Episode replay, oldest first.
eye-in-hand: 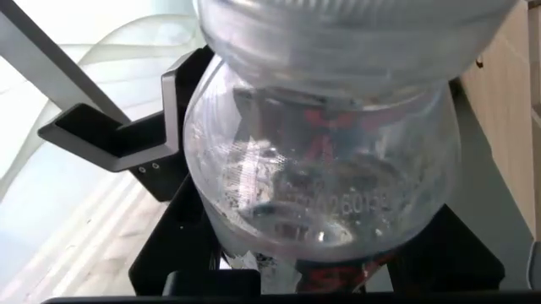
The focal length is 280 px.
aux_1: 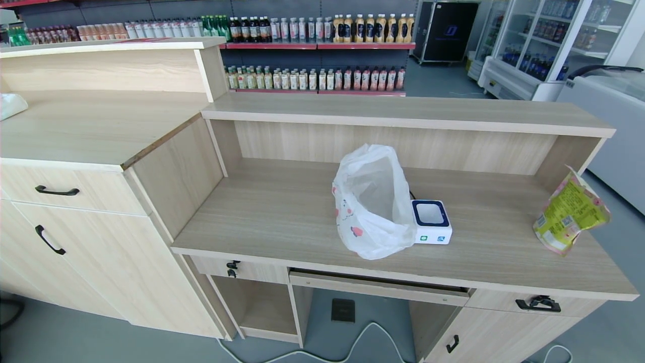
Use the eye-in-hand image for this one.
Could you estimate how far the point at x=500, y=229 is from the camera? approx. 1.12m
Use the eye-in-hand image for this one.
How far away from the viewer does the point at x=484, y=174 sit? approx. 1.32m
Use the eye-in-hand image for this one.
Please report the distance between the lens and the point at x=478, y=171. approx. 1.35m
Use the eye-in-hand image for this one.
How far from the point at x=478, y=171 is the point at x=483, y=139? approx. 0.21m
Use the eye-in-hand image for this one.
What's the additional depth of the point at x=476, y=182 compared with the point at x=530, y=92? approx. 0.67m
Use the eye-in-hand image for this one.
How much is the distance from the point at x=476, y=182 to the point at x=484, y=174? approx. 0.06m
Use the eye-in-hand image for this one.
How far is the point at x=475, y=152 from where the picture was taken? approx. 1.43m
